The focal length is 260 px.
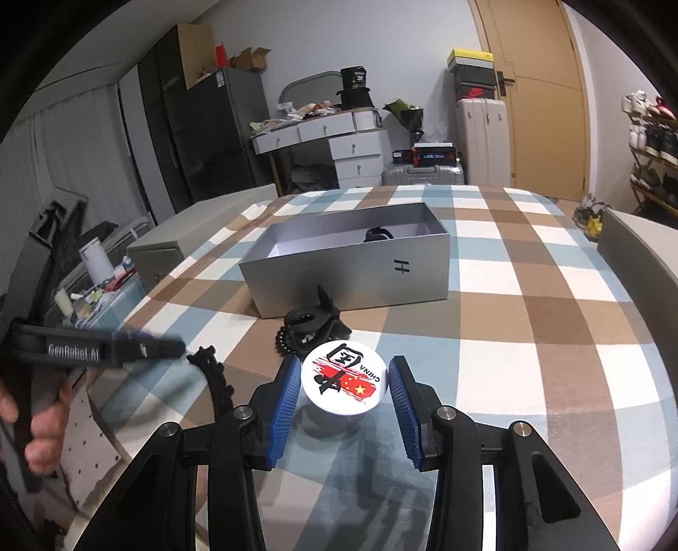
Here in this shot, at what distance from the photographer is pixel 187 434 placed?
0.07m

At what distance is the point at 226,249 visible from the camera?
0.45 meters

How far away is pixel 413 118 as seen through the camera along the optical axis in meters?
1.46

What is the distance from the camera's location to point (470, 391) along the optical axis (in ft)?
0.48

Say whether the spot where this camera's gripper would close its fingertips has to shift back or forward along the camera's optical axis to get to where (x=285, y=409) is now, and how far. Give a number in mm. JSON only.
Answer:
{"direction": "back", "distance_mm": 42}

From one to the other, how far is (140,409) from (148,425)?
0.03 metres

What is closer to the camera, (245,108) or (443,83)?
(443,83)

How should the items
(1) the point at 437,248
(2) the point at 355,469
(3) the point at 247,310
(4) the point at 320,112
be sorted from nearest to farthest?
(2) the point at 355,469 < (1) the point at 437,248 < (3) the point at 247,310 < (4) the point at 320,112

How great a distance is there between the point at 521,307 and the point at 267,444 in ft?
0.74

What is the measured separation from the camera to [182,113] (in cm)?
158.2

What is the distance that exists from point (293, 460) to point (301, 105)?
2320 millimetres

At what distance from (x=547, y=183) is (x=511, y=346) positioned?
88.49 inches

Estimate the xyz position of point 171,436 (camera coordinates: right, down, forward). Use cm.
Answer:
(-5.5, 4.4, 5.9)

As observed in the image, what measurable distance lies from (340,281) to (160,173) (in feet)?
10.01

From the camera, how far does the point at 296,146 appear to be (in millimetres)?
1983

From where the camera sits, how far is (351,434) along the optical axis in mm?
142

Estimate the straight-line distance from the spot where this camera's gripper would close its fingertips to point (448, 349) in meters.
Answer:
0.09

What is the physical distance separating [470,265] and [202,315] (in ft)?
1.02

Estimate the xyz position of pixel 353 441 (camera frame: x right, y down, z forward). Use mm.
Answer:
(4, 87, 138)

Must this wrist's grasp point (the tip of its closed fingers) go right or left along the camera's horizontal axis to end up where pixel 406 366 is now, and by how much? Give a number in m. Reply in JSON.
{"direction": "right", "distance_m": 0.025}

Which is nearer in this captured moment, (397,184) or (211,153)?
(397,184)

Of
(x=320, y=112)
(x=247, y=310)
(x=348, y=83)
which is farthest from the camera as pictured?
(x=320, y=112)

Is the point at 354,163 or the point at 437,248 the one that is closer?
the point at 437,248

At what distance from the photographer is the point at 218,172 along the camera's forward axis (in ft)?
6.18

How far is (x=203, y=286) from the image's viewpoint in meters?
0.34

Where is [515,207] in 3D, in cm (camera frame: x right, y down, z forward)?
(31.0, -16.1, 38.8)

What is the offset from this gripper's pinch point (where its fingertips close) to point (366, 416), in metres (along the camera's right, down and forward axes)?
(0.011, 0.039, 0.021)
